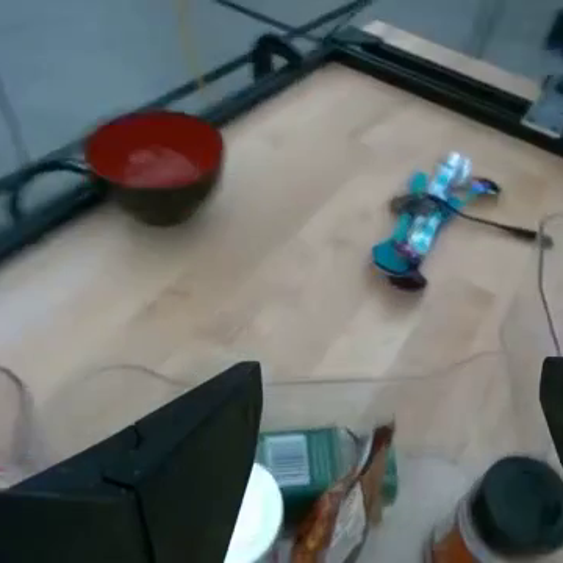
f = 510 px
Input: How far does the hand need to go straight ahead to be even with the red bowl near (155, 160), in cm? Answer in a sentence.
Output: Projected onto the approach axis, the distance from the fingertips to the red bowl near (155, 160) comes to 36.9 centimetres.
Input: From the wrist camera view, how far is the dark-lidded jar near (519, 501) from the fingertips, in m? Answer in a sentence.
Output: The dark-lidded jar near (519, 501) lies roughly 0.159 metres from the fingertips.
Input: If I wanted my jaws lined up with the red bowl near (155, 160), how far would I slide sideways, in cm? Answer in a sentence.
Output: The TCP must translate sideways to align with the red bowl near (155, 160), by 18.8 centimetres to the left.
